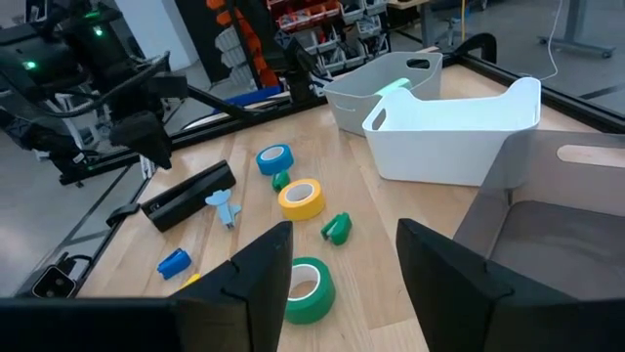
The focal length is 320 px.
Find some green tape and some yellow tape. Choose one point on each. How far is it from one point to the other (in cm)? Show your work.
Green tape: at (309, 307), depth ≈ 28.3 cm
Yellow tape: at (303, 194), depth ≈ 45.3 cm
Gap in the image plane ≈ 9.4 cm
Depth gap = 45.3 - 28.3 = 17.0 cm
Total distance = √(gap in the image plane² + depth gap²) = √(9.4² + 17.0²) = 19.4 cm
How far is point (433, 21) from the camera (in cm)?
249.5
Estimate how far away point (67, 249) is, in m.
2.158
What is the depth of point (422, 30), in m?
2.497
